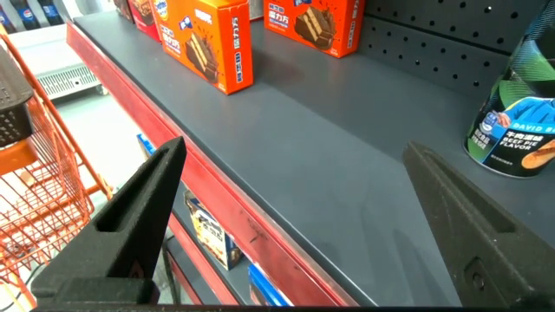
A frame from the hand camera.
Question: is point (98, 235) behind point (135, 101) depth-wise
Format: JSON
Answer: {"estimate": false}

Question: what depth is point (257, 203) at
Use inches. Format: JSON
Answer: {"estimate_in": 9.4}

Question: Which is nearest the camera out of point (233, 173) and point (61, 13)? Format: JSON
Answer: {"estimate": "point (233, 173)"}

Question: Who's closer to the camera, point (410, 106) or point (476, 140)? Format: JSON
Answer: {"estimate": "point (476, 140)"}

